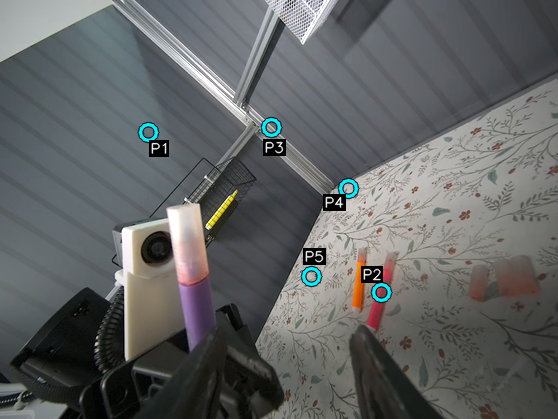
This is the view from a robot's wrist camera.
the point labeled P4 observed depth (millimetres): 770
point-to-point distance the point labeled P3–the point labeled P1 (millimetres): 403
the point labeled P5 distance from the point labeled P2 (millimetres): 262
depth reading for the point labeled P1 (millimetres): 725
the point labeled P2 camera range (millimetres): 385
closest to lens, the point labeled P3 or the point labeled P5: point labeled P5
